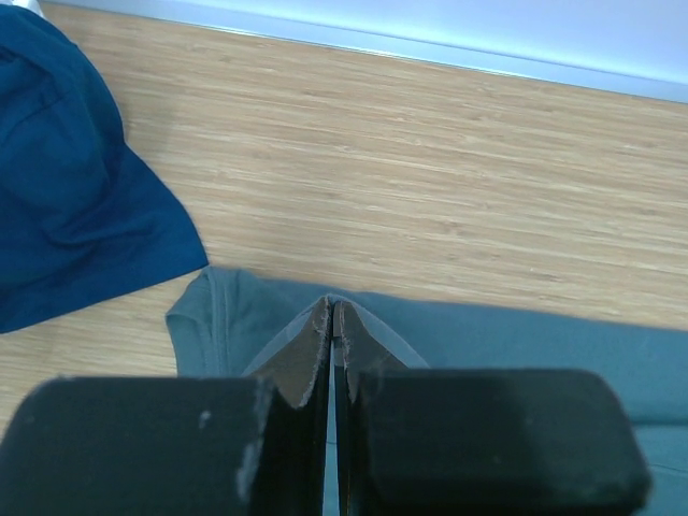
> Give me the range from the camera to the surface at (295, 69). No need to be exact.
around 382 millimeters
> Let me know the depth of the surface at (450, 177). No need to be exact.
around 364 millimeters
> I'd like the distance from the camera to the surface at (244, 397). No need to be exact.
around 33 millimeters
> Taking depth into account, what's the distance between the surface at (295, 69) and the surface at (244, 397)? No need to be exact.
around 397 millimeters
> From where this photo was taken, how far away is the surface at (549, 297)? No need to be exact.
around 342 millimeters
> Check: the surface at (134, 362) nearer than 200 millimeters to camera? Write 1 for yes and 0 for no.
0
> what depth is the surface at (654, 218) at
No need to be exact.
around 367 millimeters
